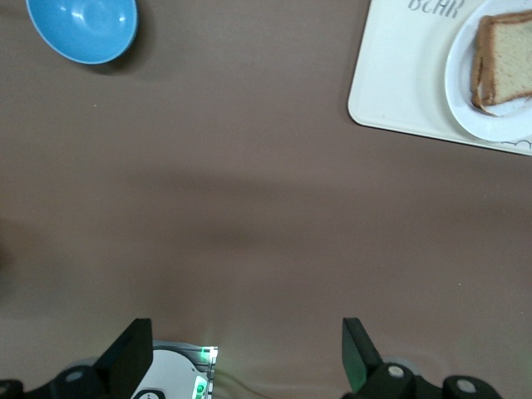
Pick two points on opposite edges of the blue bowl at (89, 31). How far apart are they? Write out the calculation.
Actual size ≈ 12.0 cm
Edges: (38, 32), (135, 32)
Apparent size = 135 − 38 = 97 px
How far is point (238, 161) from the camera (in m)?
0.537
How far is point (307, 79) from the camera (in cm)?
50.3
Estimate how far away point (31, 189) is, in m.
0.530
